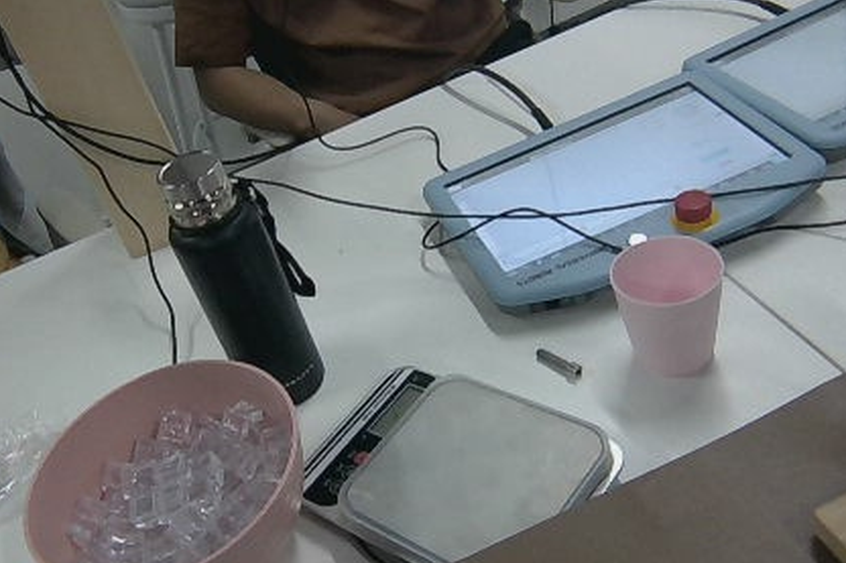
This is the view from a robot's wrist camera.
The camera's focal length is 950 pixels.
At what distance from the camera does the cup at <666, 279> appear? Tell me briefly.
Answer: In this image, the depth of the cup at <666, 279> is roughly 69.4 cm.
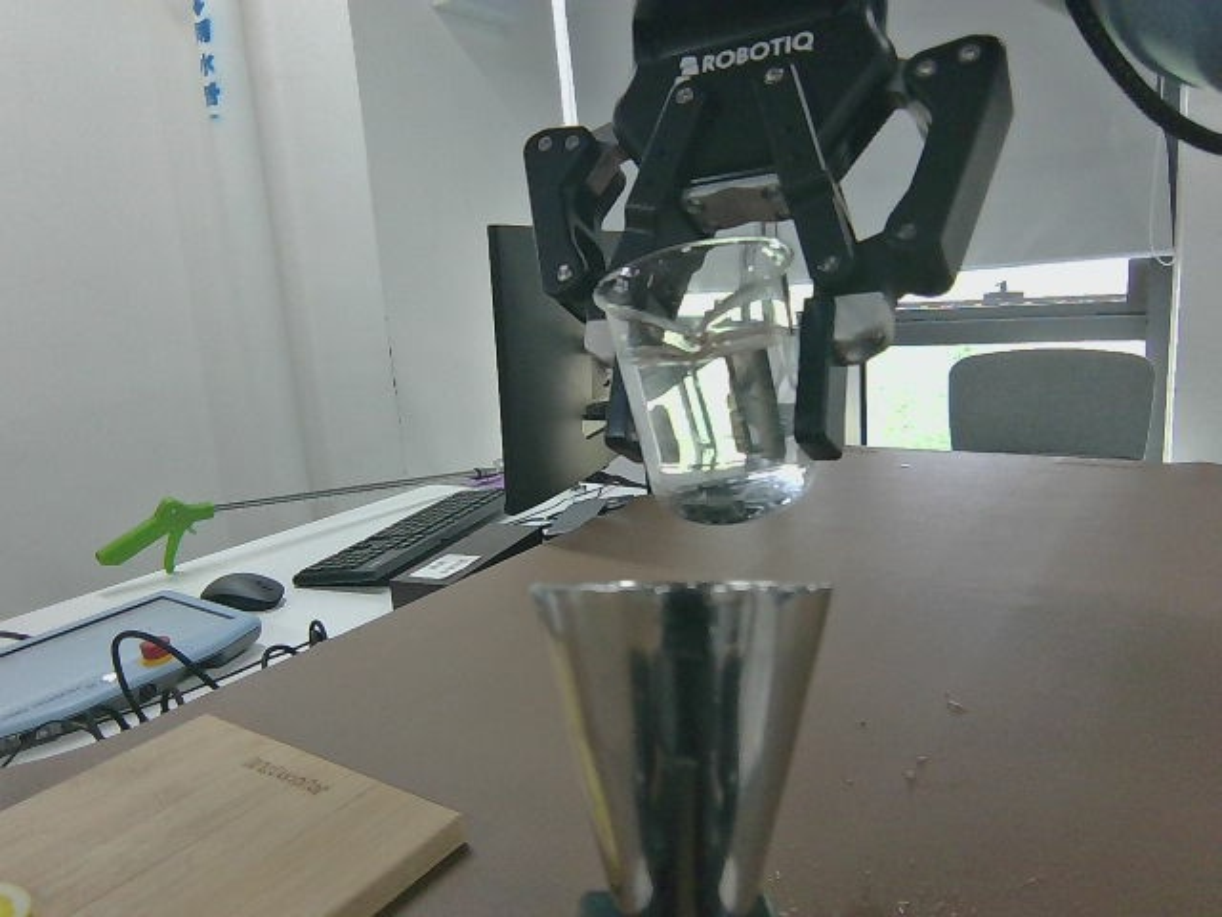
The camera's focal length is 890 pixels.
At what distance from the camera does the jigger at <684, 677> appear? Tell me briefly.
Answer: In this image, the depth of the jigger at <684, 677> is roughly 11.4 cm.
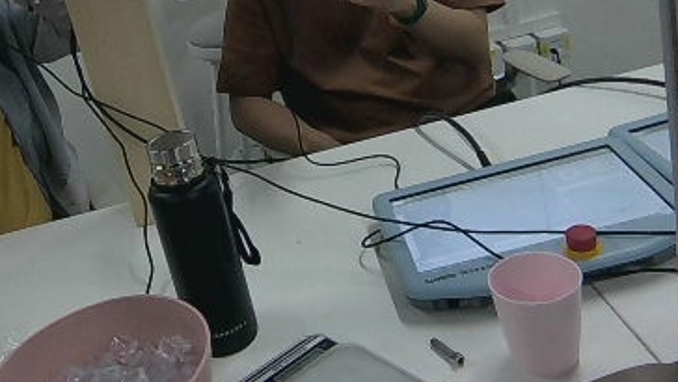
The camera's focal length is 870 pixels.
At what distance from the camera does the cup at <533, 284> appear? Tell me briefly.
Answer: In this image, the depth of the cup at <533, 284> is roughly 75.9 cm.
